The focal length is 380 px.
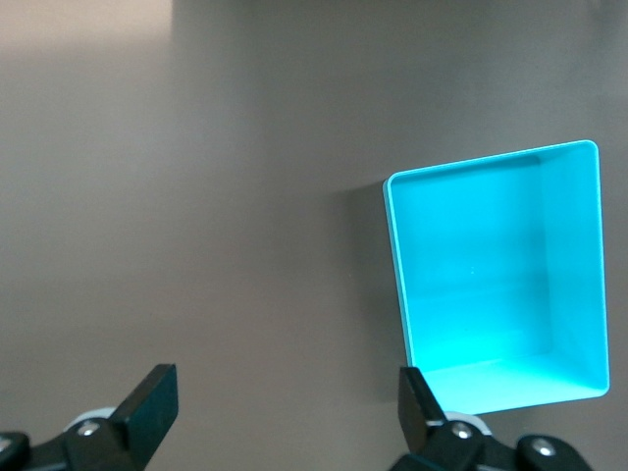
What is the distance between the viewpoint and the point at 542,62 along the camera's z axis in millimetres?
508

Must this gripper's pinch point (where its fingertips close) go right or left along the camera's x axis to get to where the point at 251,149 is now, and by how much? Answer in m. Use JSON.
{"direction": "left", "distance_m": 0.080}

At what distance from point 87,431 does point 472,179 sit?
53.6cm

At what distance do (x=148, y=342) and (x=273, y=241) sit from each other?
25.5 cm

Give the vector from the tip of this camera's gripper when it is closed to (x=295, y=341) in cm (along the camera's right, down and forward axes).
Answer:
(-2.1, 10.1, 41.8)

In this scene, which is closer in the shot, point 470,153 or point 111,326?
point 470,153

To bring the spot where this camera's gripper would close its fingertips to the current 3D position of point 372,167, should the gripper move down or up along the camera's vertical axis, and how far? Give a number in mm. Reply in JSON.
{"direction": "up", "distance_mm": 158}

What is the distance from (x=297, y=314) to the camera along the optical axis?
57.4 centimetres

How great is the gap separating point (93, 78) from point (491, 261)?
0.62m

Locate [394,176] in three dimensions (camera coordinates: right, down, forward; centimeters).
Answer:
(10.2, -7.9, 49.2)

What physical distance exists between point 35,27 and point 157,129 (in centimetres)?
20.7

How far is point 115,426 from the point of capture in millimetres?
112

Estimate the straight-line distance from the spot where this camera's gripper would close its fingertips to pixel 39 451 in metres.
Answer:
0.09

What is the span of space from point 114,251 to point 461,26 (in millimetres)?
584

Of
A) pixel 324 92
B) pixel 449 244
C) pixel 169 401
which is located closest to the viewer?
pixel 169 401

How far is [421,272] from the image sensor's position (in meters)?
0.56

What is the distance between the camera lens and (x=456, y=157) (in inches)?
20.92

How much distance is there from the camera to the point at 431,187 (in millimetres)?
540

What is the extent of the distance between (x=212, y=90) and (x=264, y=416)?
1.640ft

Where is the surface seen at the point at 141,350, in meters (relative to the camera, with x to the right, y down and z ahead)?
(-0.273, 0.178, 0.589)

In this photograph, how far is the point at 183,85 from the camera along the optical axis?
0.52m

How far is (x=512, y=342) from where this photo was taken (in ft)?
1.89

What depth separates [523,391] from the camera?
50.1 cm

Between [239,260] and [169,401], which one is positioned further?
[239,260]

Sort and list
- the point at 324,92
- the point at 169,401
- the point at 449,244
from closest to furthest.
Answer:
1. the point at 169,401
2. the point at 324,92
3. the point at 449,244

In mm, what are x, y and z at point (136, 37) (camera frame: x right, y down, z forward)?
(-245, -271, 512)

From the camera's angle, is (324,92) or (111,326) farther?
(111,326)
